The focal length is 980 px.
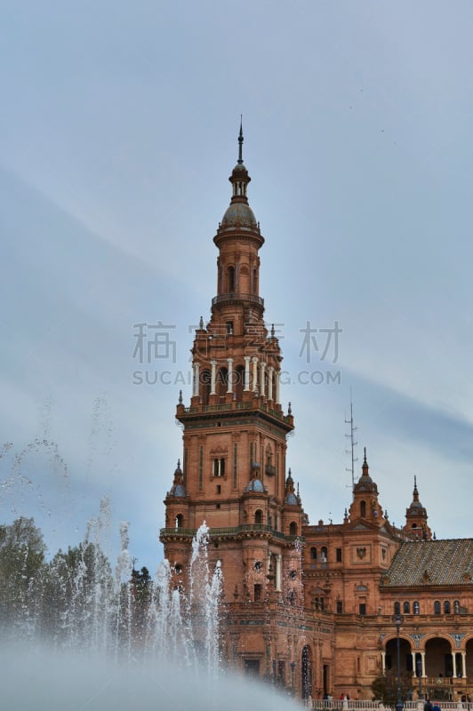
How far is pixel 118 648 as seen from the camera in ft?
242

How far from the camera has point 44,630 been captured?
249 feet

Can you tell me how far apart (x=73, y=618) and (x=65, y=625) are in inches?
41.3

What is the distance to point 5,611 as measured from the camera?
78.8 meters

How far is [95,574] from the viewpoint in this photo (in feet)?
242

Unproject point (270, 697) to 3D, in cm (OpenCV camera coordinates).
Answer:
(249, 2491, 7112)

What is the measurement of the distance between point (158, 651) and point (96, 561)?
506 inches

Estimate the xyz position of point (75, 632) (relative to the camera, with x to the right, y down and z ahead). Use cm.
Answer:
(-1224, 2101, 7406)

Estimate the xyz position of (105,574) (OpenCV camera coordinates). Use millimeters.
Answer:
(-10580, 17681, 78750)

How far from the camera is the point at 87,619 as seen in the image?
76562 mm

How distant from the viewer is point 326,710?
77.8 m

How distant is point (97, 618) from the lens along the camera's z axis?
77.1 metres

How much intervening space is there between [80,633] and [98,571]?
5733 mm

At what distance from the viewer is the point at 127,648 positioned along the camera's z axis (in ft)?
248

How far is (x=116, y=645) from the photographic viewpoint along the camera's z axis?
245 ft
